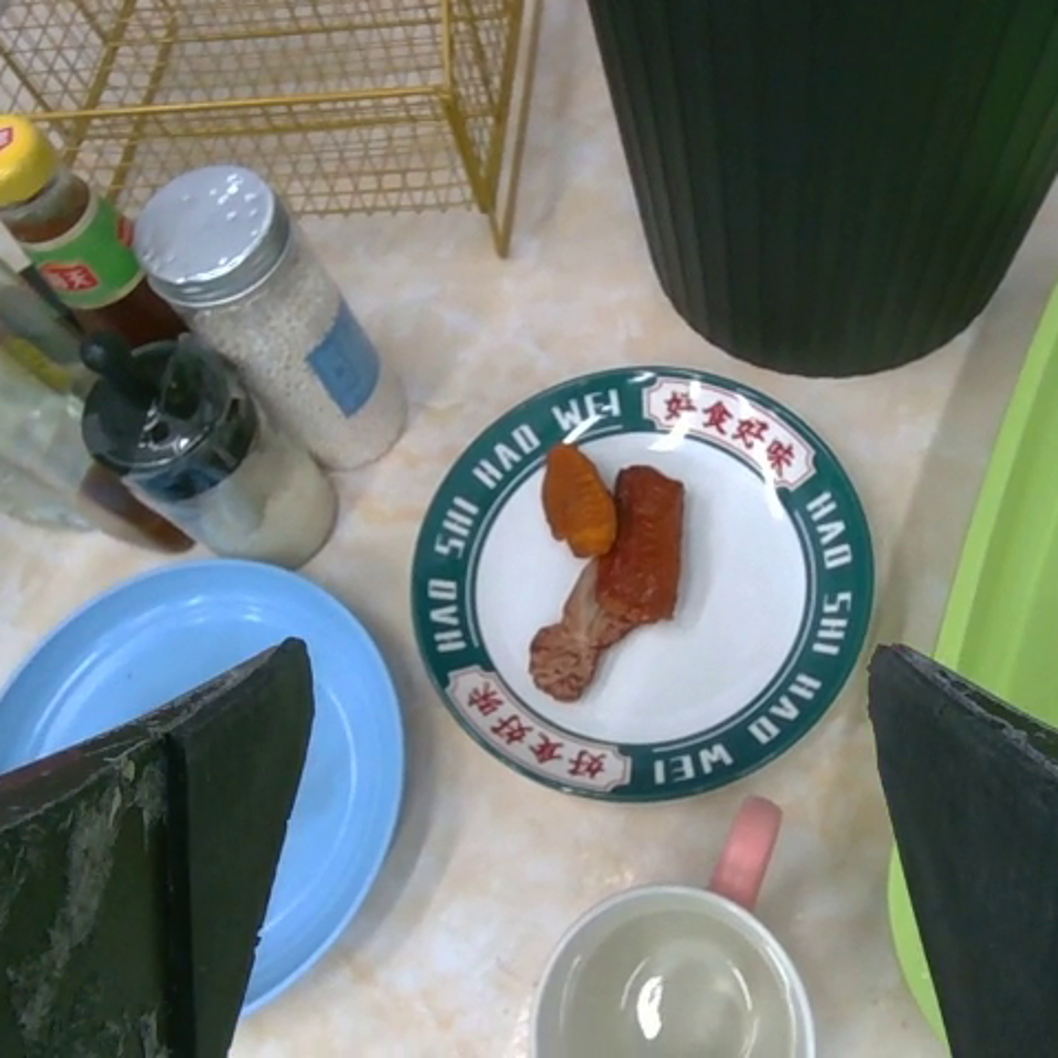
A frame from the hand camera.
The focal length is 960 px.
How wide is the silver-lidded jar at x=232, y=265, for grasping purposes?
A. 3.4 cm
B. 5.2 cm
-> B
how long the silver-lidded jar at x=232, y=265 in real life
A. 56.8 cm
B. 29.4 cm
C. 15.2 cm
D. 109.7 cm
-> C
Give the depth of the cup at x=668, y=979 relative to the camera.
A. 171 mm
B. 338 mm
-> B
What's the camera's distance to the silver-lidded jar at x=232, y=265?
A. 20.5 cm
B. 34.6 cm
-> B
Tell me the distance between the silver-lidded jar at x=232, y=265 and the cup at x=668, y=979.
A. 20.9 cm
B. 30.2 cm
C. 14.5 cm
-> B
